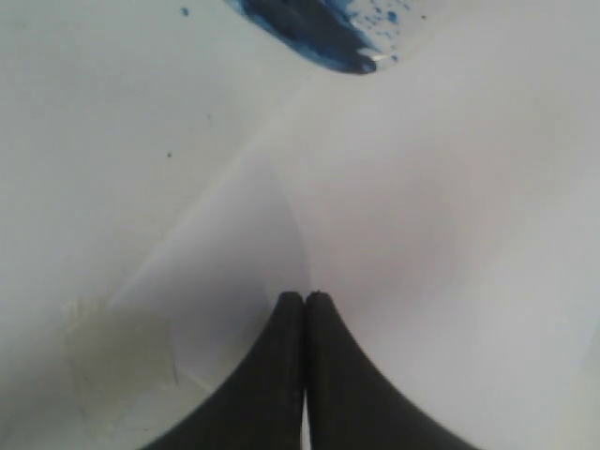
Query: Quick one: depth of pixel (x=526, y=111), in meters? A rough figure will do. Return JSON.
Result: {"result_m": 0.18}
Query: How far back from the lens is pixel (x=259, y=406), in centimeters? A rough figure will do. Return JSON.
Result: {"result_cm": 7}
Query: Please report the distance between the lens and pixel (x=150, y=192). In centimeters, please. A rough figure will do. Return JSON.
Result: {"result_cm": 10}
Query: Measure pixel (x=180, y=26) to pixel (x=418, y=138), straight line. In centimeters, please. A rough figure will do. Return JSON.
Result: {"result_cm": 8}
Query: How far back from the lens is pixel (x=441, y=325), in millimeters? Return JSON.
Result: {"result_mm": 157}
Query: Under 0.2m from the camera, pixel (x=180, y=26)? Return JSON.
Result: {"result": true}
